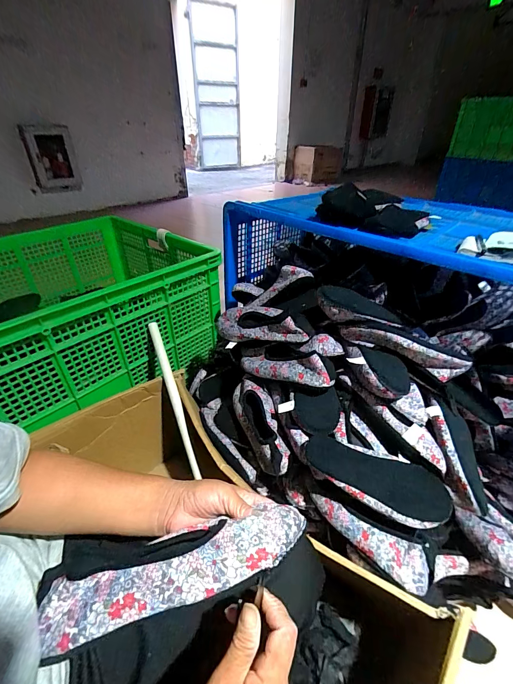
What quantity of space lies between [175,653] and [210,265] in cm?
79.7

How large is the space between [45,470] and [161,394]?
0.44 m

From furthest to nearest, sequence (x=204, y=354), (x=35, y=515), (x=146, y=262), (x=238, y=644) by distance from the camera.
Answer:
(x=146, y=262)
(x=204, y=354)
(x=35, y=515)
(x=238, y=644)

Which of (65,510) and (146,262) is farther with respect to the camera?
(146,262)

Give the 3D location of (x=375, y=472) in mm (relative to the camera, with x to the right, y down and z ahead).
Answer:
(204, 223, 538)

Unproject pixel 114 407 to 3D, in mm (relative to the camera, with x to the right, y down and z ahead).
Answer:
(-347, 161, 771)

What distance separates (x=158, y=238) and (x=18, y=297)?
0.54 m

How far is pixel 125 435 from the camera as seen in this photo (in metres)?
0.80

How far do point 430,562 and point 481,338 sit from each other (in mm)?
583

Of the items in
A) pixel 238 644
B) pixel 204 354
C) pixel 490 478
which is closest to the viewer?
pixel 238 644

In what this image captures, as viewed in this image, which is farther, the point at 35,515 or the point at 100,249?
the point at 100,249

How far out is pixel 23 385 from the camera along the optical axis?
0.67m

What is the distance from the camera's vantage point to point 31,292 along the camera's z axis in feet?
3.67

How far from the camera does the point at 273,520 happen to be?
315mm

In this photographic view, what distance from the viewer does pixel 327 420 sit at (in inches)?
23.65

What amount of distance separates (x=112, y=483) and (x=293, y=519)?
21.9 centimetres

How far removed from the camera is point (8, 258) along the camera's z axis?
1.08 metres

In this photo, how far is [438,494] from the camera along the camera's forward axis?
545 millimetres

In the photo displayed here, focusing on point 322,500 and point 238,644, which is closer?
point 238,644

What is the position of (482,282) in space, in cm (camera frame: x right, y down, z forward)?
(61.3, -16.1, 85.4)

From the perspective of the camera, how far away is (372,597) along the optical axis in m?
0.61

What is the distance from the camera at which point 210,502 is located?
1.192 ft

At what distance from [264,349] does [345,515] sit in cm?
37.0
